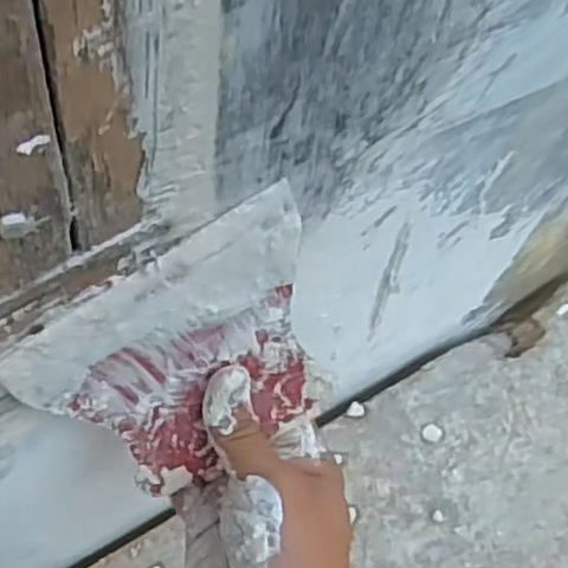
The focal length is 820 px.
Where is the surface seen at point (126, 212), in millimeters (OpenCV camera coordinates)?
(-51, -23, 262)

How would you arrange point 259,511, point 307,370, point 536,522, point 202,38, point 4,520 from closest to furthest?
point 202,38, point 259,511, point 307,370, point 4,520, point 536,522

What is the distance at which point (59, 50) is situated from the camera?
19.3 cm

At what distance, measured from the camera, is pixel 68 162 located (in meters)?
0.225

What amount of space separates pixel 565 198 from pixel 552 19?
0.678ft

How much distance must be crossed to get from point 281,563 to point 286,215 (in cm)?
12.9

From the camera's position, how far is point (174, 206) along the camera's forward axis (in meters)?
0.274

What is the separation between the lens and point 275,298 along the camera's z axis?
32.6cm

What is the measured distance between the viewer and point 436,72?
0.994 feet

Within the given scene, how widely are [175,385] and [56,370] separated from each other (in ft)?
0.171

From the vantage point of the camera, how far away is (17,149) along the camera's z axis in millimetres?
208

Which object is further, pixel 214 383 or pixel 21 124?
pixel 214 383

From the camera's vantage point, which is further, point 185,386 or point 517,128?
point 517,128

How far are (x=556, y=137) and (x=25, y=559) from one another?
0.353 m

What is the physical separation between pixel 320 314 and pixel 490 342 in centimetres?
21.7

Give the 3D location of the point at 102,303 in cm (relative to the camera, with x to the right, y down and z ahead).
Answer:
(-6.5, 0.7, 28.7)

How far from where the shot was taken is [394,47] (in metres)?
0.275

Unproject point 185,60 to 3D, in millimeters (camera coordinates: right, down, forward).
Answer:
(-27, -59, 224)

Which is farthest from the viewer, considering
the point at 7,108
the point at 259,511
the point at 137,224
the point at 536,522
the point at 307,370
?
the point at 536,522

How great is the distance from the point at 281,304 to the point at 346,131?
71 mm

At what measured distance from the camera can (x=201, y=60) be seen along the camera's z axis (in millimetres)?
227

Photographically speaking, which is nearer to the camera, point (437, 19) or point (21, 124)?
point (21, 124)

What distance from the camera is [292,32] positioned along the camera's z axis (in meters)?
0.240
